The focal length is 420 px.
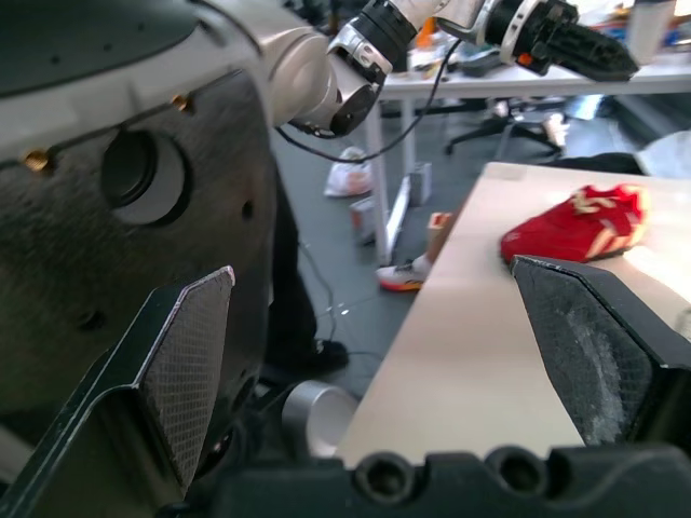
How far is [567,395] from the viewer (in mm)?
82

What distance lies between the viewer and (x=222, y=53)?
227 mm

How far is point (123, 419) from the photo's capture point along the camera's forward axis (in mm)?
62

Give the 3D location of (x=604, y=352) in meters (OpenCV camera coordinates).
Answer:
(0.044, 0.016, 0.070)

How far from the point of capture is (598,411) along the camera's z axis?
0.234 feet

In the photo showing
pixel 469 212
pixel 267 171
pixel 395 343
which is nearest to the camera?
pixel 267 171

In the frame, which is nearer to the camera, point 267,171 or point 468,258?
point 267,171

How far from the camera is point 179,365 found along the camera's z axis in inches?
2.91

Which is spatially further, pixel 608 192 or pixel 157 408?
pixel 608 192

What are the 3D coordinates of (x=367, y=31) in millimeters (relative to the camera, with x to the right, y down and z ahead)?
(21, -208, 382)

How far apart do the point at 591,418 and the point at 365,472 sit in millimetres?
47

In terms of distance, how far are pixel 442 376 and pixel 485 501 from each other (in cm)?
32.7

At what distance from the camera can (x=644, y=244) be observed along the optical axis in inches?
18.60

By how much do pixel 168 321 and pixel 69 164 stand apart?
12.9 centimetres

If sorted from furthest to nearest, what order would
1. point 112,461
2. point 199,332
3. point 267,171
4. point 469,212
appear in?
point 469,212 → point 267,171 → point 199,332 → point 112,461

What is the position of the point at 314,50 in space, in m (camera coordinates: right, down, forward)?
(-0.022, -0.159, 0.318)

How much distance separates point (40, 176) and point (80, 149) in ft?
0.061

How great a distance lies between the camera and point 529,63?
38.5 cm

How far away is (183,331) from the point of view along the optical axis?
0.250 ft

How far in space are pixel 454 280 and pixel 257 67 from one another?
11.91 inches

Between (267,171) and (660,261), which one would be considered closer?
(267,171)

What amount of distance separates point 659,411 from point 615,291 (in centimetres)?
2.2

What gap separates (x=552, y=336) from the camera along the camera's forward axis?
0.088 meters
